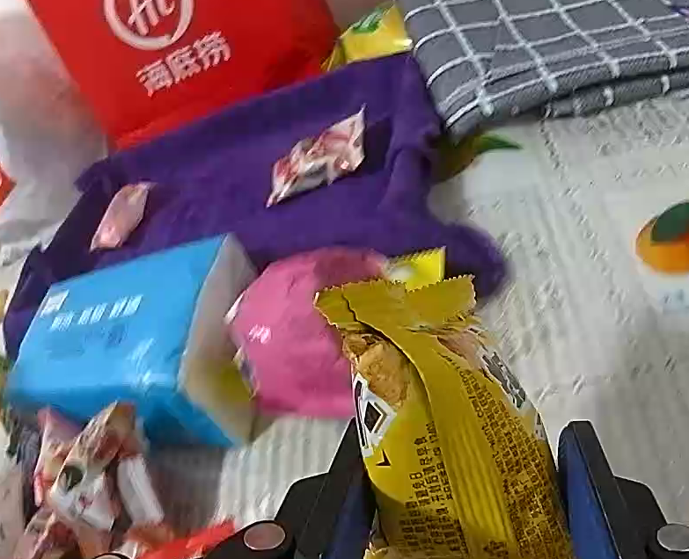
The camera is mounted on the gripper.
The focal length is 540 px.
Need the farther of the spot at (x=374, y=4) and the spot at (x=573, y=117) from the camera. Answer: Of the spot at (x=374, y=4) and the spot at (x=573, y=117), the one farther from the camera is the spot at (x=374, y=4).
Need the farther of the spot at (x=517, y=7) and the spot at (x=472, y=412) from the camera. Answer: Of the spot at (x=517, y=7) and the spot at (x=472, y=412), the one farther from the camera is the spot at (x=517, y=7).
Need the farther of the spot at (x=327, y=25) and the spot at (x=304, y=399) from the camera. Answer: Of the spot at (x=327, y=25) and the spot at (x=304, y=399), the one farther from the camera is the spot at (x=327, y=25).
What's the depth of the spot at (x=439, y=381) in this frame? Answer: The camera's distance to the spot at (x=439, y=381) comes out to 99 millimeters.
